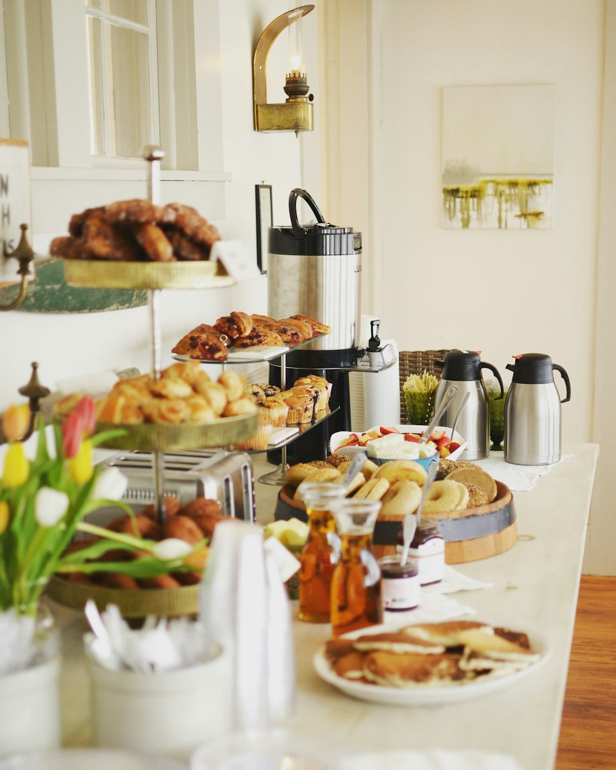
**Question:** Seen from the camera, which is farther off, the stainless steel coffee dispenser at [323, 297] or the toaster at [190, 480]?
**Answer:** The stainless steel coffee dispenser, I'd say.

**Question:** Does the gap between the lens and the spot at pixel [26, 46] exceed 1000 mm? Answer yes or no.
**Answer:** Yes.

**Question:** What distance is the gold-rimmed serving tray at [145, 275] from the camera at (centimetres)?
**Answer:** Around 189.7 cm.

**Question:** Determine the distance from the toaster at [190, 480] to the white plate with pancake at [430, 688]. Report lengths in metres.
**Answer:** They're about 0.575 m apart.

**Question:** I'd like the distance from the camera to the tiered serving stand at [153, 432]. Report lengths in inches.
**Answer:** 75.1 in.

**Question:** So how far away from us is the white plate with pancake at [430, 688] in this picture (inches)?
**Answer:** 70.1 in or so.

